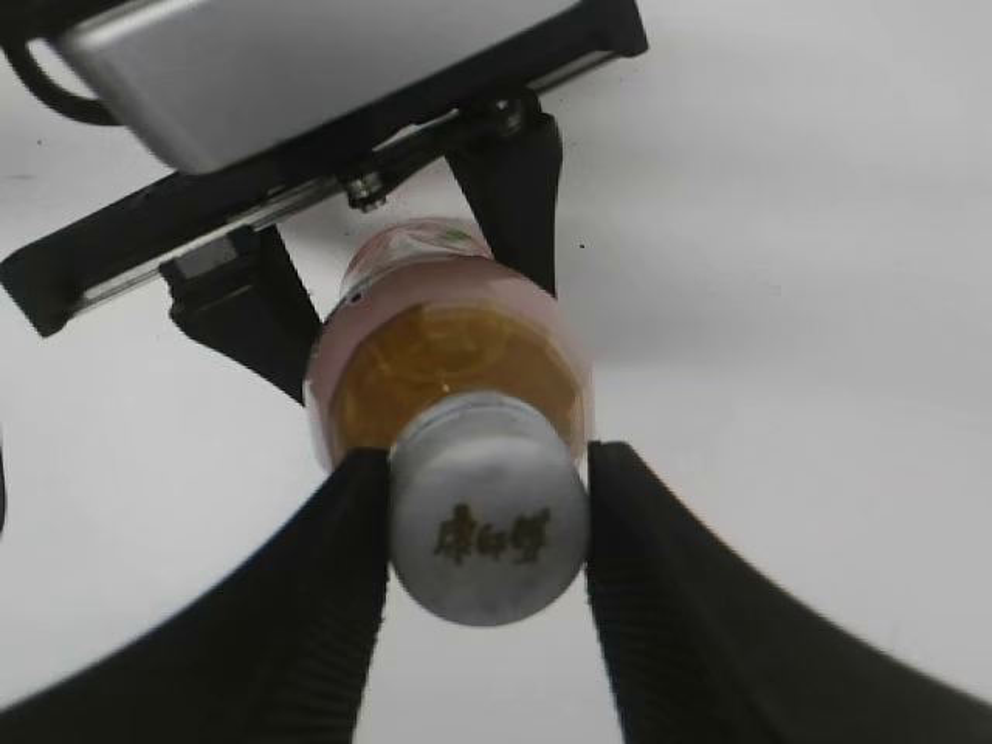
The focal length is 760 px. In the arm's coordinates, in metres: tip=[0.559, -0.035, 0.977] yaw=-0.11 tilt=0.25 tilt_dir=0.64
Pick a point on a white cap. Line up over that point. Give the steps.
White cap: at (492, 527)
Where the gripper would land: (492, 503)
Error right in the picture ≈ -0.004 m
Error up in the picture ≈ 0.006 m (measured in the arm's xy plane; from this camera angle, the point appears below the landing spot)
Picture right, in the arm's axes = (cos(yaw), sin(yaw)) = (cos(-0.11), sin(-0.11)) = (0.994, -0.110)
Picture up, in the arm's axes = (-sin(yaw), cos(yaw)) = (0.110, 0.994)
Move = error right × picture right + error up × picture up = -0.004 × (0.994, -0.110) + 0.006 × (0.110, 0.994) = (-0.003, 0.006) m
Target = tip + move = (0.559, -0.035) + (-0.003, 0.006) = (0.556, -0.029) m
Length of the move = √((-0.003)² + 0.006²) = 0.007 m
Lined up before moving (within 0.02 m)? 0.007 < 0.02, so yes
